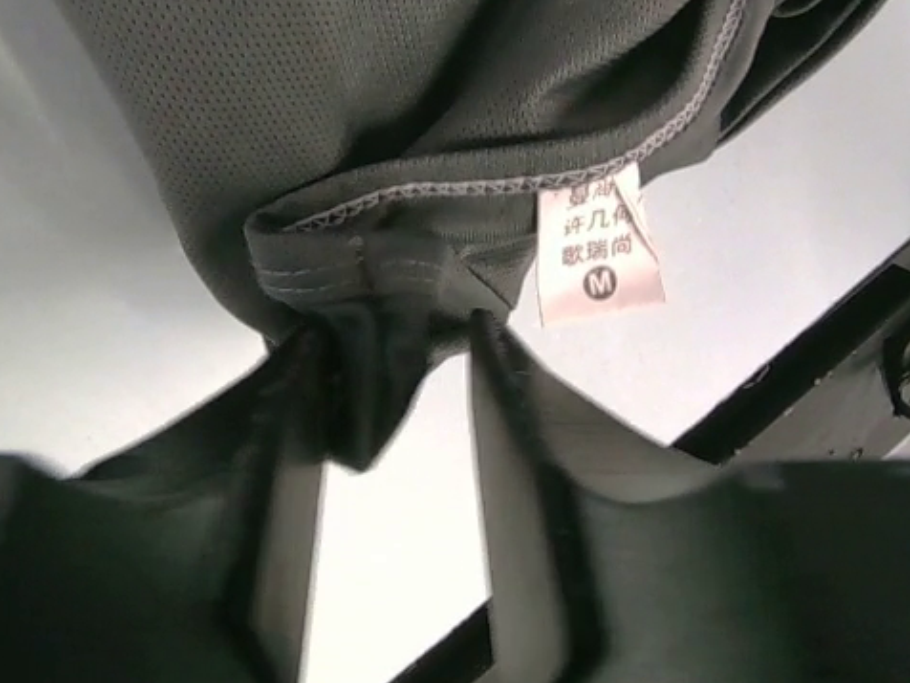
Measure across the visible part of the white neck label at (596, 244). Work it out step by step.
Physical size ≈ 2.3 cm
Endpoints: (536, 258), (646, 233)
Size in pixels = √((646 - 536)² + (258 - 233)²) = 113 px
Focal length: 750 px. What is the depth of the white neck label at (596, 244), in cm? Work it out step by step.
Distance from the camera = focal length · physical size / size in pixels = 750 · 2.3 / 113 = 15.3 cm
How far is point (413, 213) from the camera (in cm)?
13.4
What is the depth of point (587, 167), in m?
0.14
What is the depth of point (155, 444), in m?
0.08
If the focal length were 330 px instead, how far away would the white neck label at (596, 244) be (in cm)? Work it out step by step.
Distance from the camera = focal length · physical size / size in pixels = 330 · 2.3 / 113 = 6.7 cm
